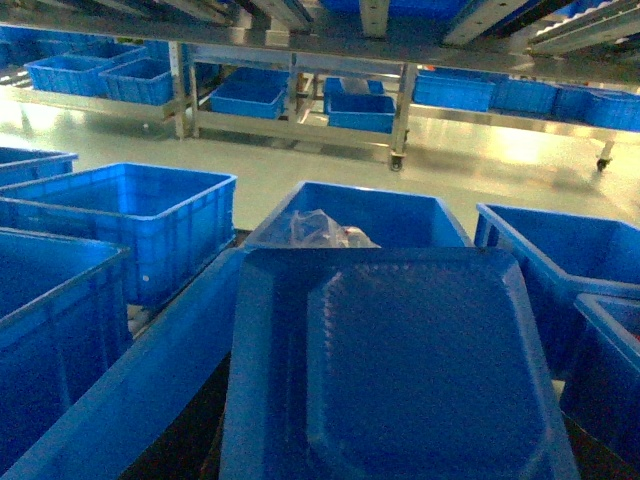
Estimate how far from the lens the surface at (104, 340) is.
It's 48.1 cm away.
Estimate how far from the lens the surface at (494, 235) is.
It's 84.2 cm away.
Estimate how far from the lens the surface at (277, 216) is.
It's 70.0 cm away.
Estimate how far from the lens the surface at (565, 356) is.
It's 54.5 cm away.
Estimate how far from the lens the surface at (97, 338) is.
It's 47.1 cm away.
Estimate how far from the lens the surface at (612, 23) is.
It's 47.8 cm away.
